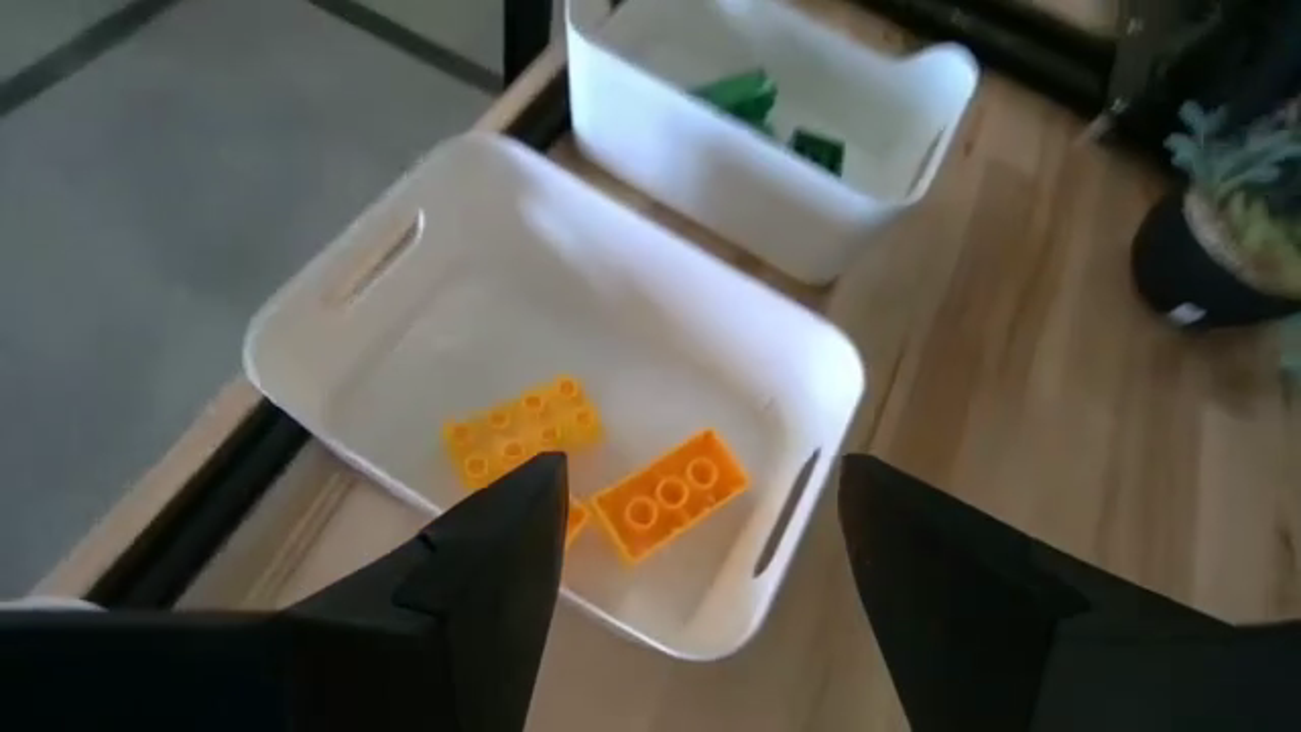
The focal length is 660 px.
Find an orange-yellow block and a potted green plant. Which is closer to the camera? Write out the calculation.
Orange-yellow block: at (679, 489), depth ≈ 27.7 cm
Potted green plant: at (1216, 242), depth ≈ 35.4 cm
Comparison: 27.7 < 35.4
Closer to the camera: orange-yellow block
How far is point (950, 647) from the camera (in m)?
0.08
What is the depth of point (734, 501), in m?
0.29
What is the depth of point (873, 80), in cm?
38.5
